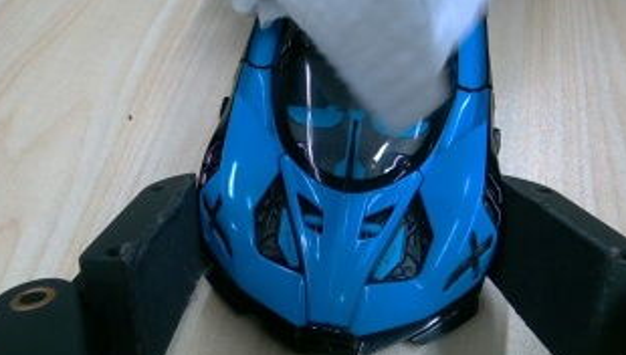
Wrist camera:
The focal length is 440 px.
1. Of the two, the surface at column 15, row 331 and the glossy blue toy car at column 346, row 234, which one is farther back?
The glossy blue toy car at column 346, row 234
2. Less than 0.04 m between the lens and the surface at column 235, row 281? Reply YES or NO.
NO
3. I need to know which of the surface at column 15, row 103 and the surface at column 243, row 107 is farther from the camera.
The surface at column 15, row 103
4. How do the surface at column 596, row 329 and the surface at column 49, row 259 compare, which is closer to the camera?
The surface at column 596, row 329
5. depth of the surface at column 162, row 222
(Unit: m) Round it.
Roughly 0.07 m
